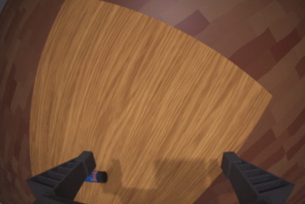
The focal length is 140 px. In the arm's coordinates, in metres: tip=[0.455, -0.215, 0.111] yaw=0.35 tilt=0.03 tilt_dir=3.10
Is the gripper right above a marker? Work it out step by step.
Marker: pixel (97, 177)
Going straight down, the gripper lands at: (161, 133)
Error right in the image ~ -0.092 m
Error up in the image ~ -0.063 m
Image right, in the arm's axes = (cos(yaw), sin(yaw)) = (cos(0.35), sin(0.35)) = (0.939, 0.343)
Image up, in the arm's axes = (-sin(yaw), cos(yaw)) = (-0.343, 0.939)
Move = error right * image right + error up * image up = -0.092 * (0.939, 0.343) + (-0.063) * (-0.343, 0.939) = (-0.065, -0.091) m
New position = tip + move = (0.455, -0.215) + (-0.065, -0.091) = (0.390, -0.306) m
Length of the move = sqrt((-0.065)**2 + (-0.091)**2) = 0.112 m
Lined up (within 0.02 m)? 0.112 >= 0.02, so no
